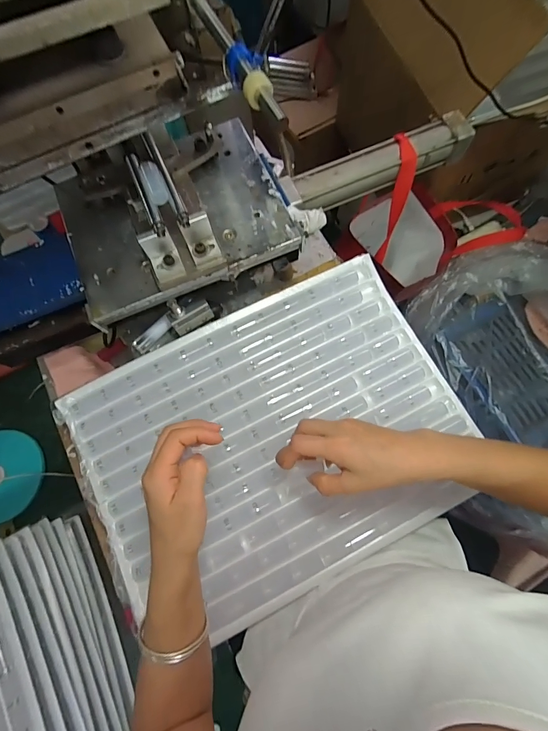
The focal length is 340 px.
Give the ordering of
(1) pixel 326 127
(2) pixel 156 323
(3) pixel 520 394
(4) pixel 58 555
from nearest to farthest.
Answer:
(2) pixel 156 323 → (4) pixel 58 555 → (3) pixel 520 394 → (1) pixel 326 127

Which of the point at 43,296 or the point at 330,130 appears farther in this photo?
the point at 330,130

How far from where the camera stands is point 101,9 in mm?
176

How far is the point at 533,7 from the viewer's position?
512 mm

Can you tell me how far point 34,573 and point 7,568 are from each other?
5.2 cm

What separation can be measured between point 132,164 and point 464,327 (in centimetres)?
71.7

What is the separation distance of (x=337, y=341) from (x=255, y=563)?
289 millimetres

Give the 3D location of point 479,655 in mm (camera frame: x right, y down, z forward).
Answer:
(107, 151, 179)

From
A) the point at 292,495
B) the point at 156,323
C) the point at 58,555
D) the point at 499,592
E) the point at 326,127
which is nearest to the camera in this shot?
the point at 499,592

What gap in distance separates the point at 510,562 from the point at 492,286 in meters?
0.53

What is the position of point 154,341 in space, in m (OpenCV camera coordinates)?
(-0.167, -0.033, 0.479)

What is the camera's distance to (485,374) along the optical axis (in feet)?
2.35

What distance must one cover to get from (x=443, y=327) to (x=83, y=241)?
0.70m

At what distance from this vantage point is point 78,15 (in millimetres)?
175

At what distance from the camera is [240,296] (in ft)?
1.63

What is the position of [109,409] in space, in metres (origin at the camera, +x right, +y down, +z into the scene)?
(-0.209, 0.056, 0.438)

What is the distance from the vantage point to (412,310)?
761 mm

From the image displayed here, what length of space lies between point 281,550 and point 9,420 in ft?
3.94

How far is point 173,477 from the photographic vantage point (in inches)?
10.69

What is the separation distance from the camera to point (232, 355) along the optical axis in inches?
18.00

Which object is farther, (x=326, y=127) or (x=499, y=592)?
(x=326, y=127)

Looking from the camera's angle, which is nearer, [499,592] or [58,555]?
[499,592]

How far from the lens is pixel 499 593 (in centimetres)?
21.2
